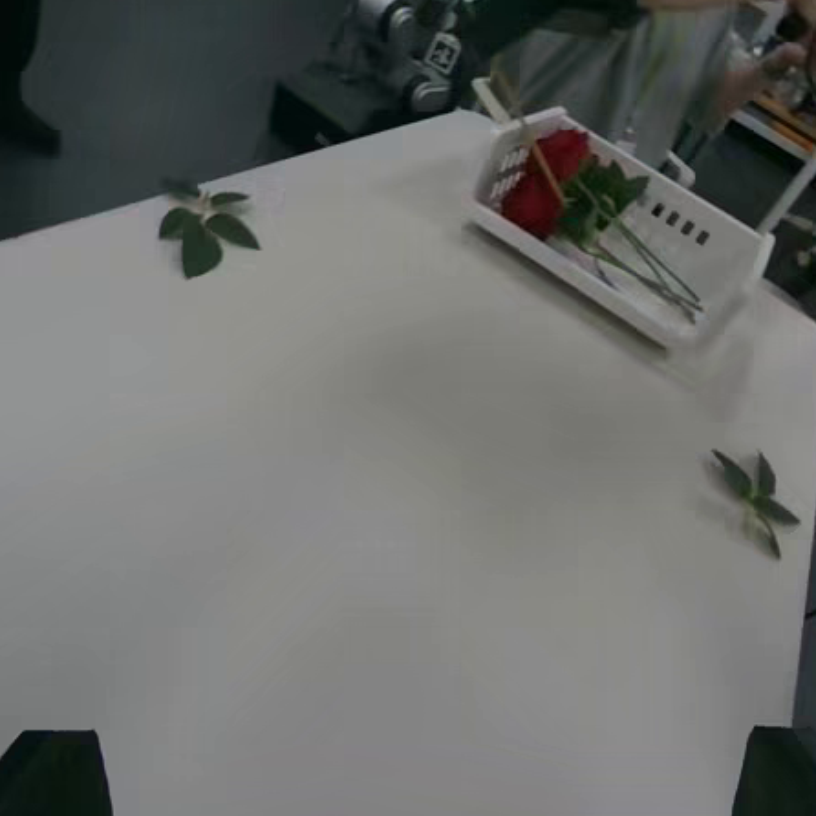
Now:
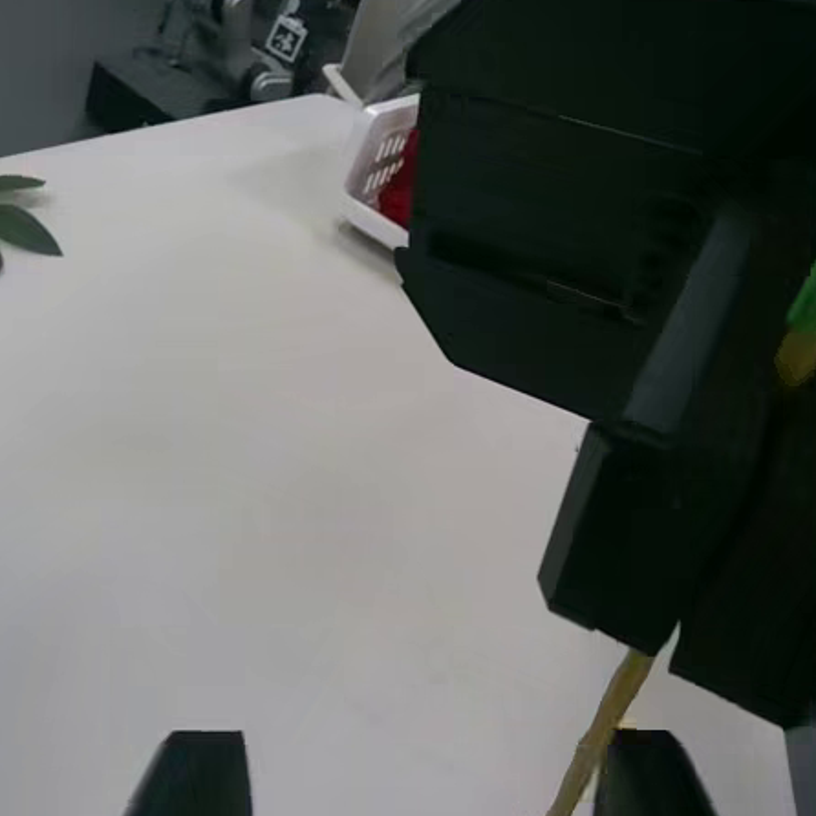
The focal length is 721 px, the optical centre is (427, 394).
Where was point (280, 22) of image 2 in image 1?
[439, 39]
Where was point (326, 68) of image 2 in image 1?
[475, 82]
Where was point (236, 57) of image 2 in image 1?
[400, 70]
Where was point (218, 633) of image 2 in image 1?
[355, 499]
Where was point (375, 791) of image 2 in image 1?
[450, 606]
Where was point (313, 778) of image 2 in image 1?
[410, 591]
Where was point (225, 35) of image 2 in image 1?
[390, 52]
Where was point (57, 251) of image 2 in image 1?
[258, 246]
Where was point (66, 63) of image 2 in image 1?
[254, 82]
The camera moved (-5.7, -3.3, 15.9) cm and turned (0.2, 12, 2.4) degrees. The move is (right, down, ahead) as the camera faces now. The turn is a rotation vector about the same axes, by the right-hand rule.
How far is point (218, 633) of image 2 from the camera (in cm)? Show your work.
In image 1: (355, 499)
Lens distortion: small
Without the rotation = (355, 499) rotated by (-0.2, -12, -2.4) degrees = (202, 513)
Disparity in y = 513 - 633 = -120 px
Pixels from centre = 513 - 394 = 119 px
Depth = (focal length × move down - pixels from centre × move ahead) / disparity = (721 × (-3.3) - 119 × 15.9) / (-120) = (-2379.3 - 1892.1) / (-120) = -4271.4 / (-120) = 35.6 cm
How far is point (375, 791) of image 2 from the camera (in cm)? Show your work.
In image 1: (450, 606)
Lens distortion: small
Without the rotation = (450, 606) rotated by (-0.2, -12, -2.4) degrees = (307, 614)
Disparity in y = 614 - 791 = -177 px
Pixels from centre = 614 - 394 = 220 px
Depth = (focal length × move down - pixels from centre × move ahead) / disparity = (721 × (-3.3) - 220 × 15.9) / (-177) = (-2379.3 - 3498) / (-177) = -5877.3 / (-177) = 33.2 cm
